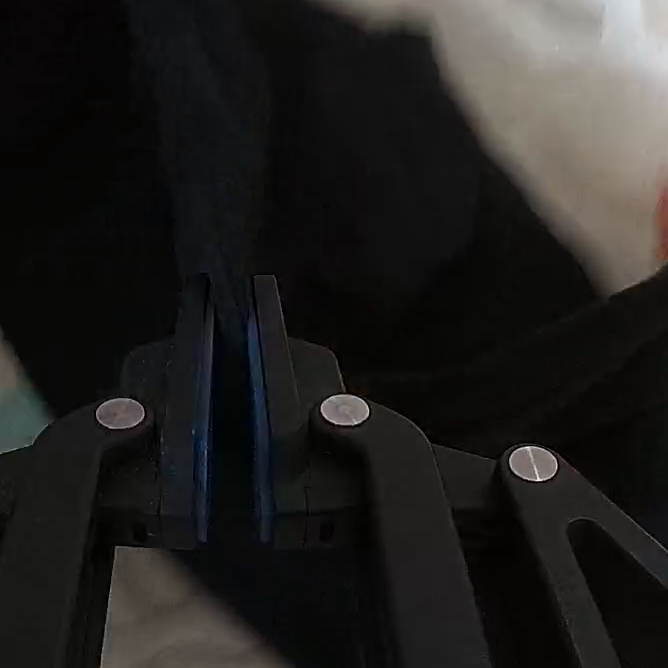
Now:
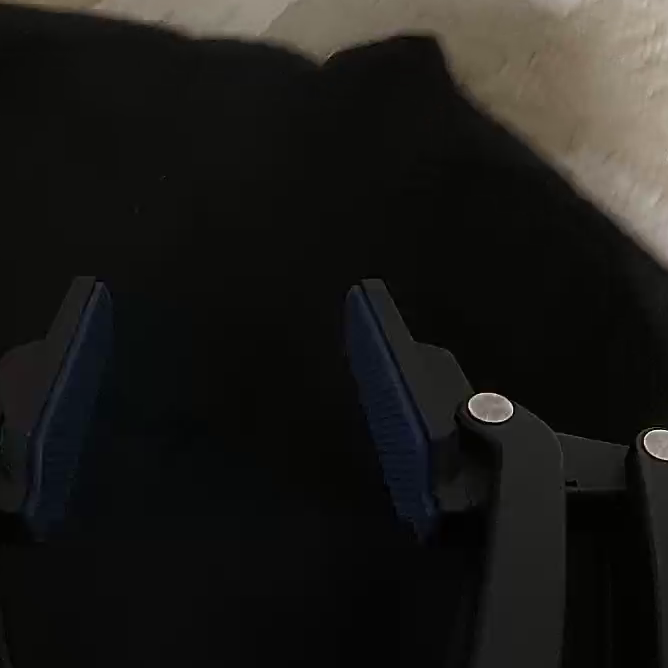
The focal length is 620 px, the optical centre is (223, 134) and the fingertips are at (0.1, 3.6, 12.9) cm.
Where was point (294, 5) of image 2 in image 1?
[367, 5]
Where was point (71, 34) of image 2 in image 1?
out of view
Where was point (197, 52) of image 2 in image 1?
[291, 3]
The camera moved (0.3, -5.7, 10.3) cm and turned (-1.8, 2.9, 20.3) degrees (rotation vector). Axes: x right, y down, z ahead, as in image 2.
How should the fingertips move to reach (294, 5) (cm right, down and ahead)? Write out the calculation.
Same point in image 1: (367, 5)
Lens distortion: too large to triangulate
Depth ≈ 23.9 cm
Right of the camera = (x - centre x) * depth / focal length = (294 - 223) * 23.9 / 620 = 2.7 cm
Down from the camera = (y - centre y) * depth / focal length = (5 - 134) * 23.9 / 620 = -5.0 cm
Offset = (right, down, depth) - fingertips = (2.7, -5.0, 23.9) - (0.1, 3.6, 12.9) = (2.6, -8.6, 11.0) cm
Would the fingertips close on that exact spot? no
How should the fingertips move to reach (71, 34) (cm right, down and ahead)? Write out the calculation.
Same point in image 1: out of view, so can't triangulate
Depth ≈ 21.0 cm
Right of the camera ≈ -5.3 cm
Down from the camera ≈ -3.5 cm
Offset = (right, down, depth) - fingertips = (-5.3, -3.5, 21.0) - (0.1, 3.6, 12.9) = (-5.4, -7.1, 8.1) cm
Would the fingertips close on that exact spot? no
